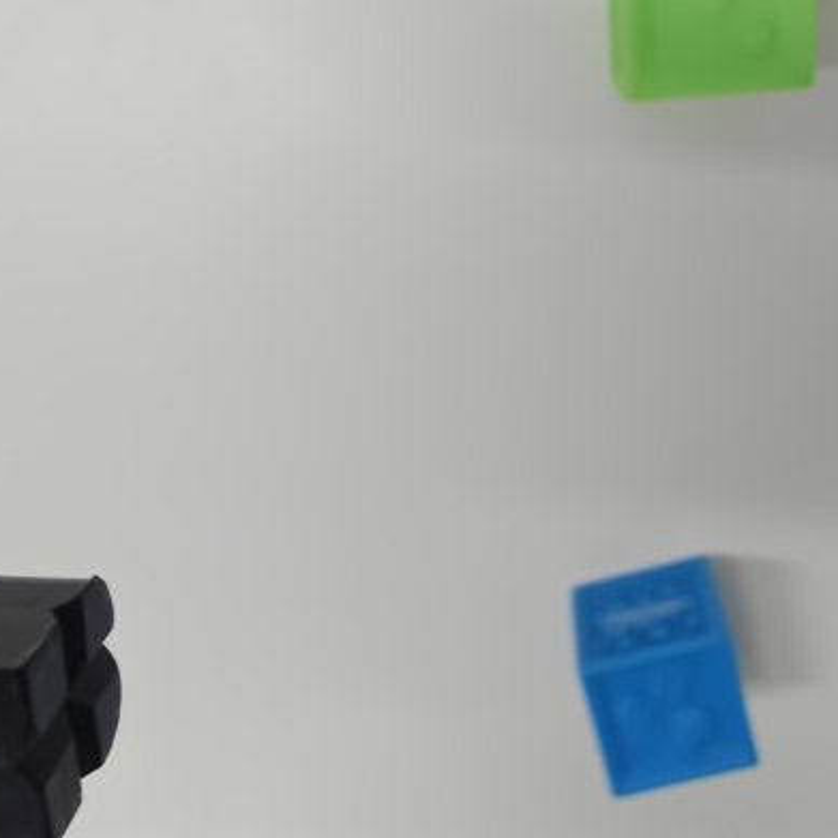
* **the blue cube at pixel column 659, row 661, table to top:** 58 mm.
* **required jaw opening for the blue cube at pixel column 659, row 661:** 52 mm.
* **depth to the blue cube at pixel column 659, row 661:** 363 mm.
